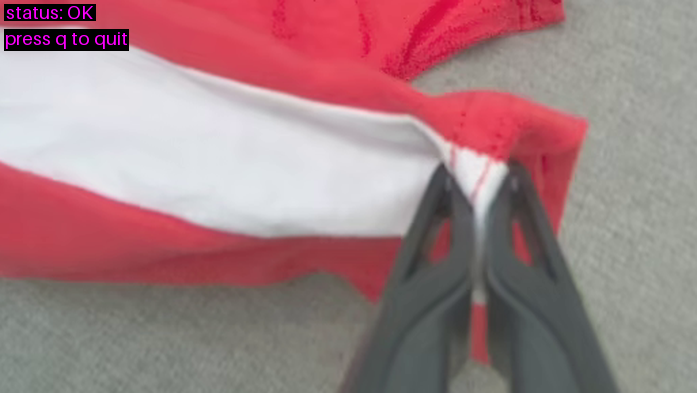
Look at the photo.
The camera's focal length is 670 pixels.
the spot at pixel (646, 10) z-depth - 0.25 m.
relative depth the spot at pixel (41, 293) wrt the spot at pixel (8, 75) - 0.10 m.
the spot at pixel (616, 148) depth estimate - 0.22 m.
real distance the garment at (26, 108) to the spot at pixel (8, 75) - 0.01 m.
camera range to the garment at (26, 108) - 0.15 m.
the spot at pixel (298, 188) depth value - 0.13 m.
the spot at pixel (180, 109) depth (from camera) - 0.14 m.
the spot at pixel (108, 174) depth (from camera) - 0.14 m.
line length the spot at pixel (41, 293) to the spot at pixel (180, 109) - 0.14 m.
